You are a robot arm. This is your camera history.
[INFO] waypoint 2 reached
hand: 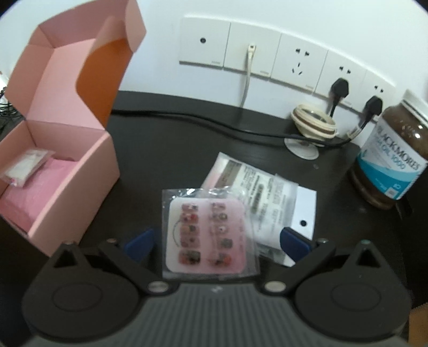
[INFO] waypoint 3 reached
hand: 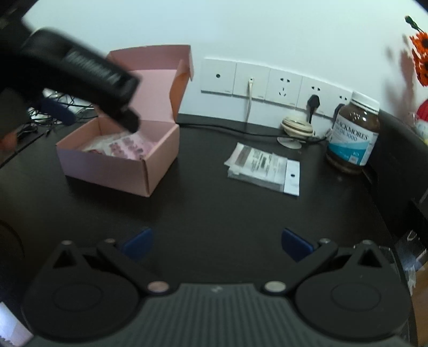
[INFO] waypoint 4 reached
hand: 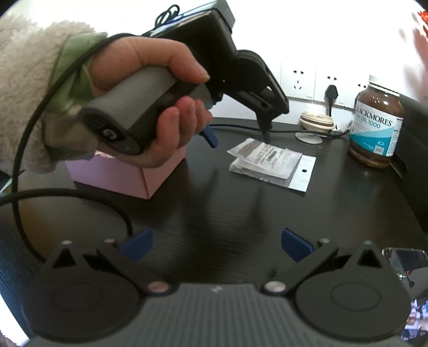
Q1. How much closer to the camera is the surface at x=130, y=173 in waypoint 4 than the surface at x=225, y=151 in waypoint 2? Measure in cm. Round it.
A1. 3 cm.

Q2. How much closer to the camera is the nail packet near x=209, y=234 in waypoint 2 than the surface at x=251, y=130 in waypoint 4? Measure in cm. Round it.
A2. 25 cm.

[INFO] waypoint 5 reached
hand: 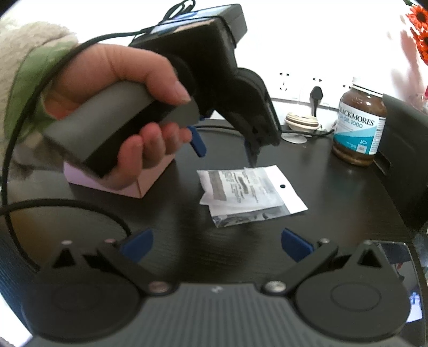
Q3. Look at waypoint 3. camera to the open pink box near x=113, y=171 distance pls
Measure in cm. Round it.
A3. About 23 cm.

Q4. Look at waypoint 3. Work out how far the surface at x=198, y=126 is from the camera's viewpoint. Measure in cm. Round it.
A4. About 45 cm.

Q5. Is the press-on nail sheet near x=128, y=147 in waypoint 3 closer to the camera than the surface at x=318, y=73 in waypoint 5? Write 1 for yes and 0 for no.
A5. 1

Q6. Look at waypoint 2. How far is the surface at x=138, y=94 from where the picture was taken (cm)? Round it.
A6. About 34 cm.

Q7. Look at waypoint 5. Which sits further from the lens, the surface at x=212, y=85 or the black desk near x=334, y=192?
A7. The black desk near x=334, y=192.

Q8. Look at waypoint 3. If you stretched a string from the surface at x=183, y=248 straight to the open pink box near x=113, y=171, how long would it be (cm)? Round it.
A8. About 14 cm.

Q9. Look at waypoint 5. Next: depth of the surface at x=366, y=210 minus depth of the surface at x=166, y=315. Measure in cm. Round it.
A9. About 17 cm.

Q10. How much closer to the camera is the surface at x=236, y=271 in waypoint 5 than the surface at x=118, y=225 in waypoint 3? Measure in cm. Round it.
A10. 4 cm.

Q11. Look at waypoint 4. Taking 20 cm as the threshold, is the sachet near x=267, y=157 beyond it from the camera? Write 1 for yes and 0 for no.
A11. 1

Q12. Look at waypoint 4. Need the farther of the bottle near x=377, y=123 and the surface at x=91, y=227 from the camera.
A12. The bottle near x=377, y=123.

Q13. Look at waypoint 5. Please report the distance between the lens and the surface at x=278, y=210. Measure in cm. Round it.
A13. About 22 cm.

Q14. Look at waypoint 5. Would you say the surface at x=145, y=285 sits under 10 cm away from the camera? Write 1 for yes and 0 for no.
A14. 1

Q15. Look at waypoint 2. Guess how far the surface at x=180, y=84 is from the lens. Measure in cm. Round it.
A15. About 35 cm.

